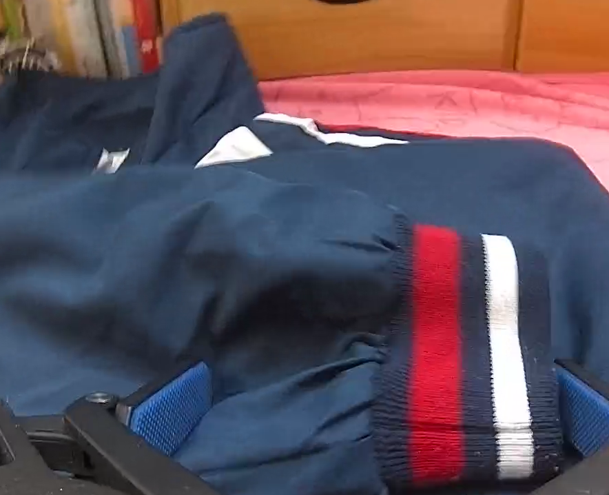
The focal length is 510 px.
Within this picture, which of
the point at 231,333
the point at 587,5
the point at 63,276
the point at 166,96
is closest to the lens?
the point at 231,333

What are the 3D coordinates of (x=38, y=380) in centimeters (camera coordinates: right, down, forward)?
(-8.6, 4.1, 14.6)

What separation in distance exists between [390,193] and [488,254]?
6.4 centimetres

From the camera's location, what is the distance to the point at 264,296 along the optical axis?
145 mm

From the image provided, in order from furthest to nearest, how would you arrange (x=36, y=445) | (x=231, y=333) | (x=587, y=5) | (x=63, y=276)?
(x=587, y=5) > (x=63, y=276) > (x=231, y=333) > (x=36, y=445)

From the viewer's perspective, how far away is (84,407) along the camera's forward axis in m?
0.087

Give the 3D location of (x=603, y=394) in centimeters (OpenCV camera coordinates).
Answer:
(6.2, 3.2, 9.3)

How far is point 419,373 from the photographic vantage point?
4.89 inches

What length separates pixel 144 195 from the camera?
0.181 metres

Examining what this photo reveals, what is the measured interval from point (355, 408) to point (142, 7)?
0.312 meters

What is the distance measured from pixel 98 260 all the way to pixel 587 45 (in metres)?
0.355

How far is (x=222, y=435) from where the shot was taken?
12.7 centimetres

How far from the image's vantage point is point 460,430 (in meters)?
0.113

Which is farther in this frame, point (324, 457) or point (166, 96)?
point (166, 96)

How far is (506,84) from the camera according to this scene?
318mm

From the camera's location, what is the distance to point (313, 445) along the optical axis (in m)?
0.124

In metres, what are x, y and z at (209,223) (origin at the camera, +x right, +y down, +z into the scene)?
(-0.030, -0.008, 0.159)

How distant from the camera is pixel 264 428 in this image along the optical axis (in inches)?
5.06

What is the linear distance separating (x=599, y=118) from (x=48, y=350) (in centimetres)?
31.9

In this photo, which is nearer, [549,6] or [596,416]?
[596,416]

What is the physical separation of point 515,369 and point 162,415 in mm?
85

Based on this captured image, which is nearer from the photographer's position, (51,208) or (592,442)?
(592,442)

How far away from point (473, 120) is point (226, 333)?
0.212 meters
